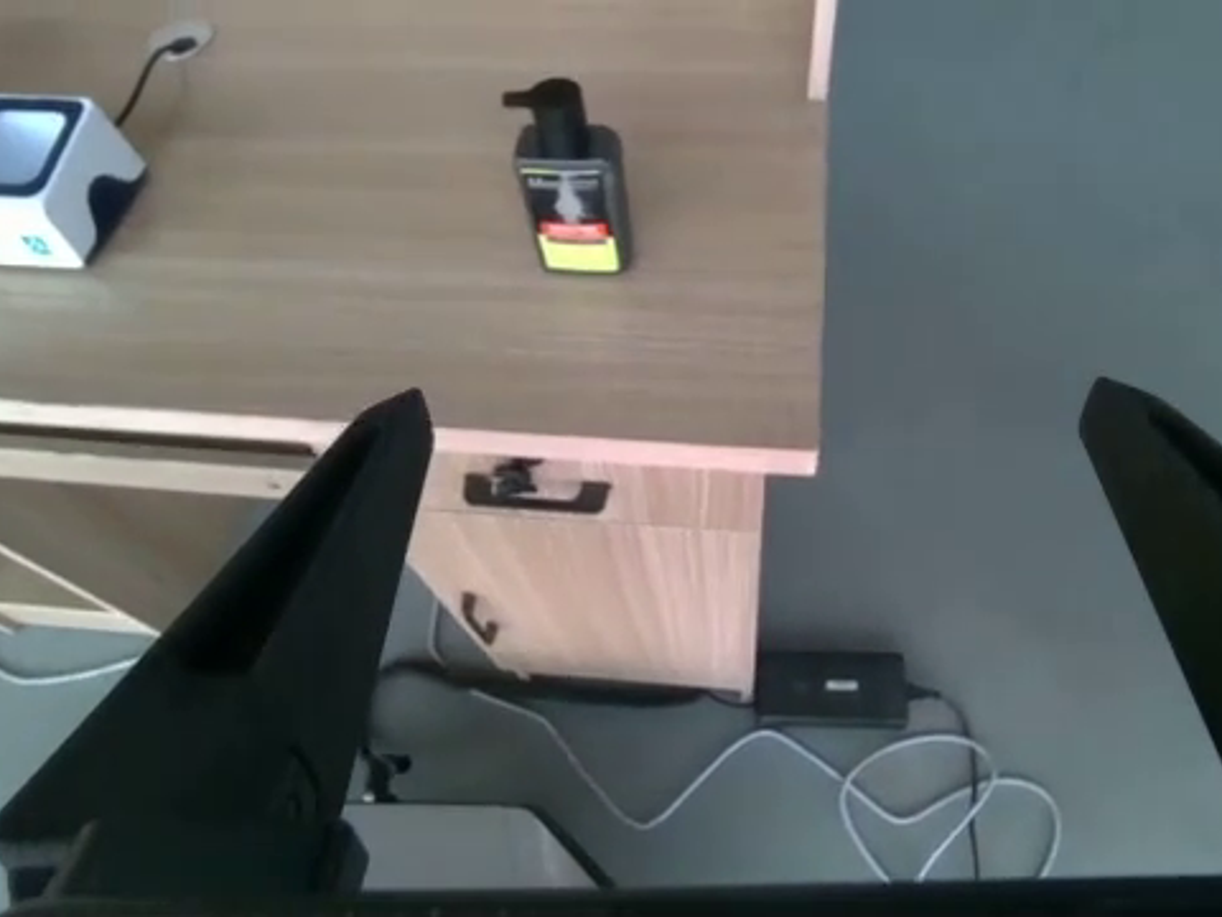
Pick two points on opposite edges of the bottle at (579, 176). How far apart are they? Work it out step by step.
True span ≈ 6.5 cm
Edge pixels: (521, 187), (623, 168)
Span in pixels = sqrt((623 - 521)^2 + (187 - 168)^2) = 104 px
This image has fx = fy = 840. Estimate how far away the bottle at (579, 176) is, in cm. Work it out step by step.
Distance = focal length * true span / span in pixels = 840 * 6.5 / 104 = 52.5 cm
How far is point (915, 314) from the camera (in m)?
1.473
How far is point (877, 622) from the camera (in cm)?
118.7
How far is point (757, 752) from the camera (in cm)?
111.0
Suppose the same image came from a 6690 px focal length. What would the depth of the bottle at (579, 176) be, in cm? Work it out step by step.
Distance = focal length * true span / span in pixels = 6690 * 6.5 / 104 = 418.1 cm
